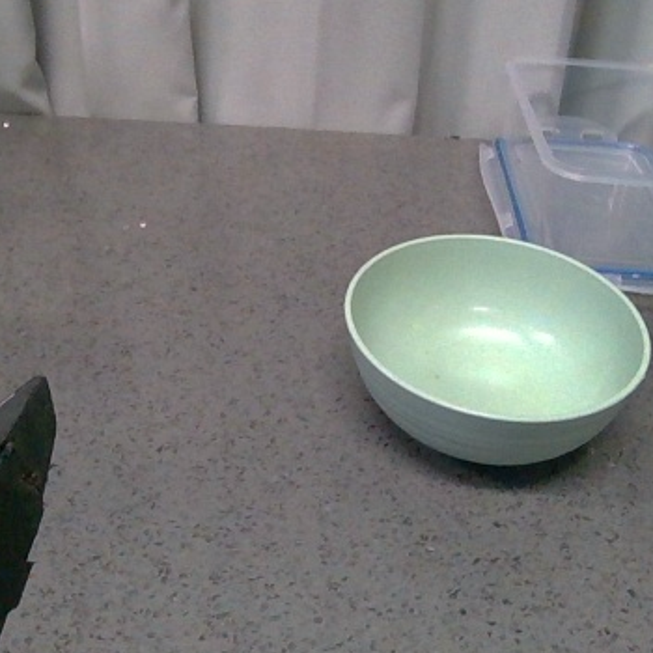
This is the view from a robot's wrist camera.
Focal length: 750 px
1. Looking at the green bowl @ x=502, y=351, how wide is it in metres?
0.127 metres
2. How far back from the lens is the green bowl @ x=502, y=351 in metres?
0.395 metres
